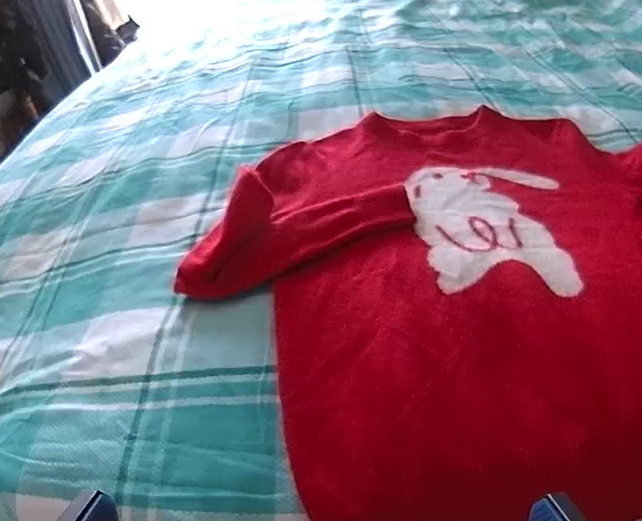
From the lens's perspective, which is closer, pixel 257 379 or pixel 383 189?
pixel 257 379

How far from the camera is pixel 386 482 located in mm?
236

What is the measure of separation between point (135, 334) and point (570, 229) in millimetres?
367

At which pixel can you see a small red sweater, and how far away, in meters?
[496, 367], 0.281 meters

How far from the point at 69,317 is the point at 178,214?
0.512 feet

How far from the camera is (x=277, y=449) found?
0.870 ft

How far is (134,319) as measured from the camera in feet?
1.25

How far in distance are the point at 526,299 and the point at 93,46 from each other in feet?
10.31

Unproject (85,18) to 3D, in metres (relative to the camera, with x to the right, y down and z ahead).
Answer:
(-1.426, -1.580, 2.590)

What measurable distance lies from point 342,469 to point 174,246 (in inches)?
11.41

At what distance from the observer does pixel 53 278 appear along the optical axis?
18.43 inches

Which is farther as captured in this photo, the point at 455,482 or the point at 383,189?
the point at 383,189

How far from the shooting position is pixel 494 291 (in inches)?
12.85

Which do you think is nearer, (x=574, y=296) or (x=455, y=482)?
(x=455, y=482)

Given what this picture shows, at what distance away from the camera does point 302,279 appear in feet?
1.22

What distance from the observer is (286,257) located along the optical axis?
1.264ft

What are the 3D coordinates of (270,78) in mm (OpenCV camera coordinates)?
(-82, -307, 789)

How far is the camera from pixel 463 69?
2.434 feet
